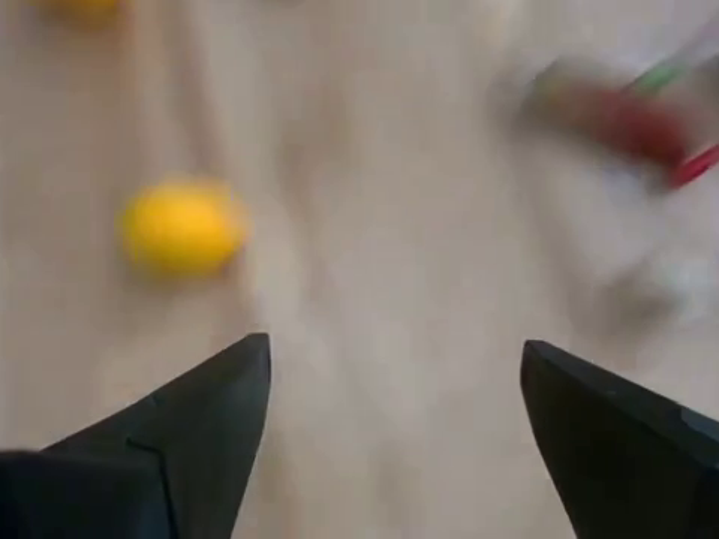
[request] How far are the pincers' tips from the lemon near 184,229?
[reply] 7.5in
